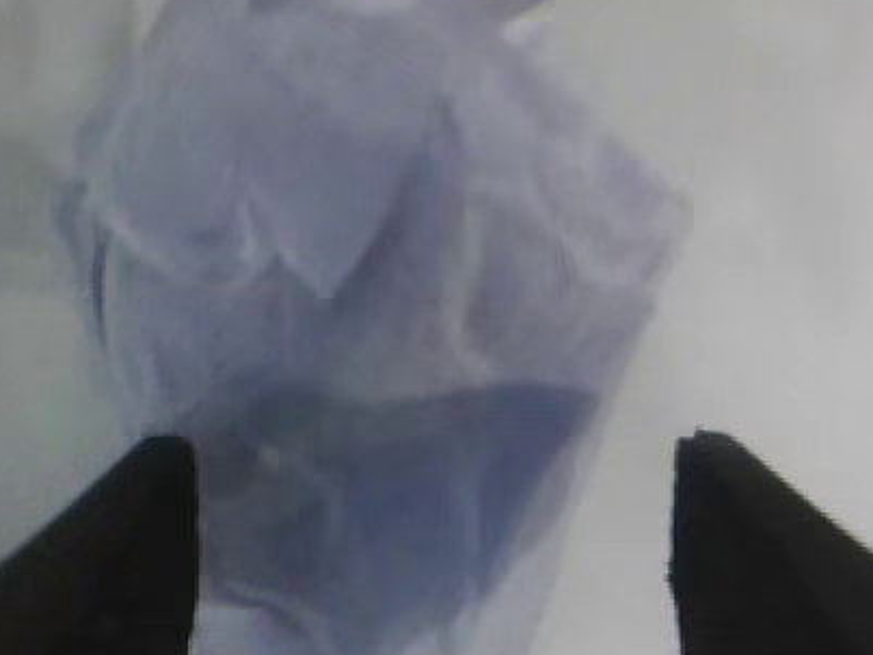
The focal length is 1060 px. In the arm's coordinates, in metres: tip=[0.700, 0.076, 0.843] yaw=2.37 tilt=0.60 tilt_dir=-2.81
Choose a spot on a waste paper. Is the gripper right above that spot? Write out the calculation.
Waste paper: pixel (372, 331)
Going straight down, the gripper lands at: (419, 502)
Gap right in the picture ~ -0.009 m
Gap up in the picture ~ 0.019 m
Picture right, in the arm's axes = (cos(yaw), sin(yaw)) = (cos(2.37), sin(2.37)) = (-0.717, 0.697)
Picture up, in the arm's axes = (-sin(yaw), cos(yaw)) = (-0.697, -0.717)
Move = gap right * picture right + gap up * picture up = -0.009 * (-0.717, 0.697) + 0.019 * (-0.697, -0.717) = (-0.007, -0.020) m
Goal = tip + move = (0.700, 0.076) + (-0.007, -0.020) = (0.693, 0.056) m
Distance to move = sqrt((-0.007)**2 + (-0.020)**2) = 0.021 m
Lined up (within 0.02 m)? 0.021 >= 0.02, so no
